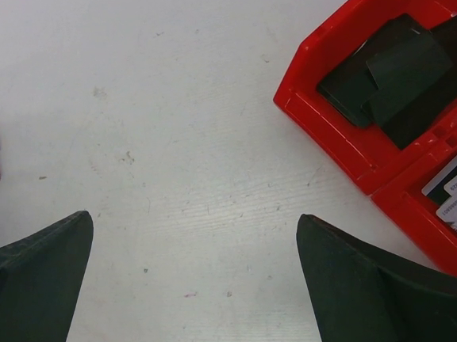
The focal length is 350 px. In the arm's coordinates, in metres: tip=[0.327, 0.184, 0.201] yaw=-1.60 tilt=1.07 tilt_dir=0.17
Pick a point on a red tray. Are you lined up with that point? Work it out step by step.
Red tray: at (391, 172)
Where the gripper would land if it went straight down: (266, 227)
Error right in the image ≈ 0.103 m
Error up in the image ≈ 0.039 m
Image right, in the arm's axes = (cos(yaw), sin(yaw)) = (cos(-1.60), sin(-1.60)) = (-0.029, -1.000)
Image up, in the arm's axes = (-sin(yaw), cos(yaw)) = (1.000, -0.029)
Move = error right × image right + error up × image up = 0.103 × (-0.029, -1.000) + 0.039 × (1.000, -0.029) = (0.036, -0.104) m
Goal = tip + move = (0.327, 0.184) + (0.036, -0.104) = (0.363, 0.080) m
Length of the move = √(0.036² + (-0.104)²) = 0.110 m
Lined up (within 0.02 m)? 0.110 ≥ 0.02, so no
